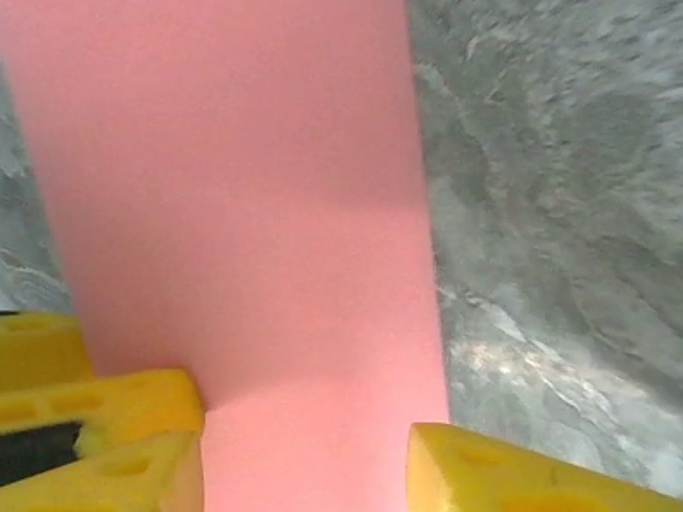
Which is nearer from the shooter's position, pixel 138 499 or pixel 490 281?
pixel 138 499

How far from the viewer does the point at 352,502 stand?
14.8 cm

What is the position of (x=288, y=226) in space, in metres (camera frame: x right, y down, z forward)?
(-0.010, -0.006, 0.129)

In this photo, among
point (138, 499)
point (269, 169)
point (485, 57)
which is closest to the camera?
point (138, 499)

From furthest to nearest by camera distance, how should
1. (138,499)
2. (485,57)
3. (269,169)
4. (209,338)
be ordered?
(209,338) > (269,169) > (485,57) > (138,499)

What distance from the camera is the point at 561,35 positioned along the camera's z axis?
0.297ft

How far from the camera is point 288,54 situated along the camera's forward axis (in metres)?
0.116

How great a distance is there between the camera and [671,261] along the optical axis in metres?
0.093

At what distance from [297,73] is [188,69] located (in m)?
0.026

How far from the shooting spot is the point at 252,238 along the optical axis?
0.135 metres

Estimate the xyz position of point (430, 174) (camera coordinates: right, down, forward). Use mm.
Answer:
(14, -13, 110)

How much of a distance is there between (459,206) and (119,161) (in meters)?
0.081

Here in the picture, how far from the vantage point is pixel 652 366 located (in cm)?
10.0

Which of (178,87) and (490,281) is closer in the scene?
(490,281)

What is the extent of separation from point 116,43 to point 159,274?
52 mm

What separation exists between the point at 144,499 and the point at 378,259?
63 mm

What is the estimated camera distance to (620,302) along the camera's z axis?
0.100m

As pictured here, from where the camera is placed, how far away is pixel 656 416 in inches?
4.05

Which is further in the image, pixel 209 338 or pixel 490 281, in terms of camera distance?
pixel 209 338

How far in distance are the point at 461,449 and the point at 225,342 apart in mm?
76

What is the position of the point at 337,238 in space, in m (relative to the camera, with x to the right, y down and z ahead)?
(-0.001, -0.003, 0.125)

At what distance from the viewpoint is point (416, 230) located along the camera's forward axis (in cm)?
11.6

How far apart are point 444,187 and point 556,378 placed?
35 millimetres
